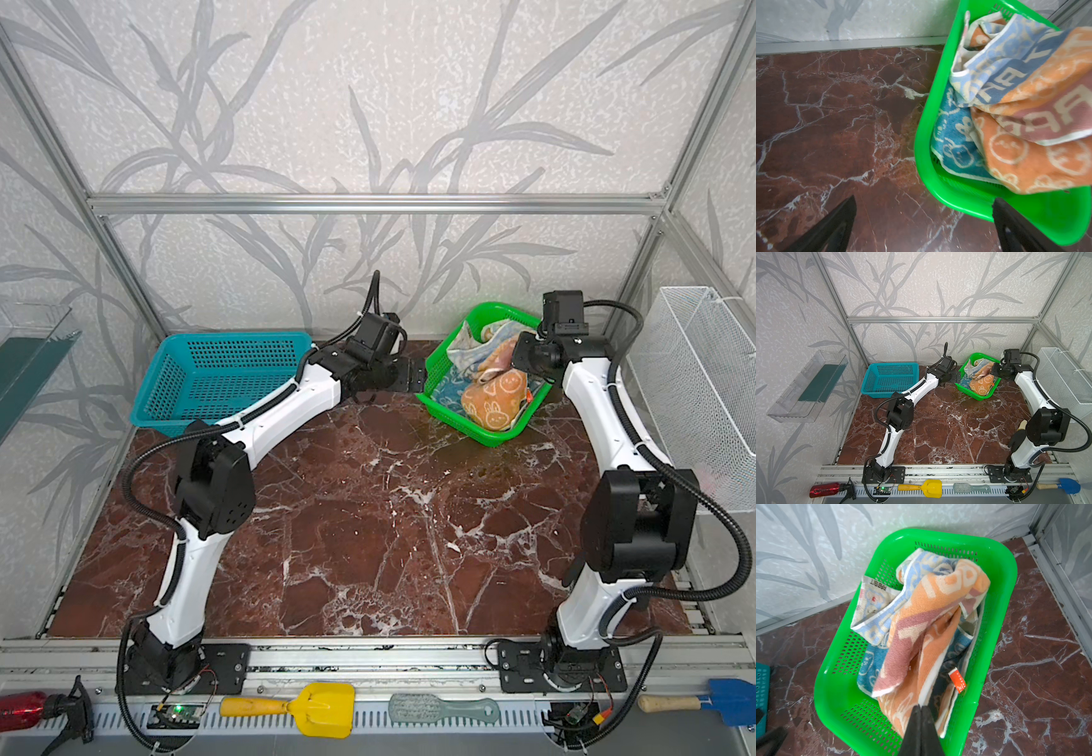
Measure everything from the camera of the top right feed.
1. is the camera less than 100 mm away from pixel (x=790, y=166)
No
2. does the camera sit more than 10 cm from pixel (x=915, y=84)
Yes
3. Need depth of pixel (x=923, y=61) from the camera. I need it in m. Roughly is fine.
Looks like 0.31 m.
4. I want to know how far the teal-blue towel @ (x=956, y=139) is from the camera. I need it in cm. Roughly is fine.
The camera is 26 cm from the teal-blue towel @ (x=956, y=139).
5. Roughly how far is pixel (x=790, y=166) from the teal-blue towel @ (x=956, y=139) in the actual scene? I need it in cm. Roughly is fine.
Looks like 26 cm.
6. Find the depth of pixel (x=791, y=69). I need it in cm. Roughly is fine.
The depth is 23 cm.
